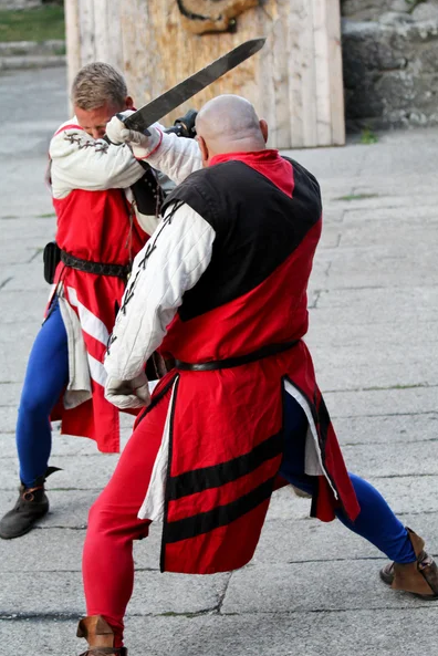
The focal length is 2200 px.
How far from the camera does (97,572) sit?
5445mm

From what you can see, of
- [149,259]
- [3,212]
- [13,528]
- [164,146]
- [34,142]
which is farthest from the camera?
[34,142]

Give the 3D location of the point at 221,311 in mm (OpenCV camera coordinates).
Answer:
(7, -40, 5328)

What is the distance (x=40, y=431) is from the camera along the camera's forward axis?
7.54 meters

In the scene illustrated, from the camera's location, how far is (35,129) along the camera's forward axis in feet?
83.3

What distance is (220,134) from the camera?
216 inches

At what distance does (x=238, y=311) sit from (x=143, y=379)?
1.30 feet

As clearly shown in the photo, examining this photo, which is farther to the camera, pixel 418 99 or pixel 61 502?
pixel 418 99

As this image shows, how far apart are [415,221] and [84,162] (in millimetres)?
8641

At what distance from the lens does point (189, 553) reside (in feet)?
18.1

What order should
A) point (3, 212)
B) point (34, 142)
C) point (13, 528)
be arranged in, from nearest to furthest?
point (13, 528)
point (3, 212)
point (34, 142)

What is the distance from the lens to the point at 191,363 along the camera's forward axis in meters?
5.50

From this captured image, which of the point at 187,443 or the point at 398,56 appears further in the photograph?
the point at 398,56

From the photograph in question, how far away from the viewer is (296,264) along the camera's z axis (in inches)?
217

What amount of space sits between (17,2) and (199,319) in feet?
132

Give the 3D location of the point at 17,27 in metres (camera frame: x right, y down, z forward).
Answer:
(-3.80, -5.66, 41.28)

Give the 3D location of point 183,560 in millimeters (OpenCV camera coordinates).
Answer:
(-90, 584, 5515)

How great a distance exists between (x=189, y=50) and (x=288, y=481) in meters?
13.9

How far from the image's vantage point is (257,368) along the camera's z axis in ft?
18.1

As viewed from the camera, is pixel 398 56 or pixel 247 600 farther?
pixel 398 56

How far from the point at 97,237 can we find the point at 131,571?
1993mm

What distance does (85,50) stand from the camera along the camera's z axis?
20.1 metres

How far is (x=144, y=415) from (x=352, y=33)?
608 inches
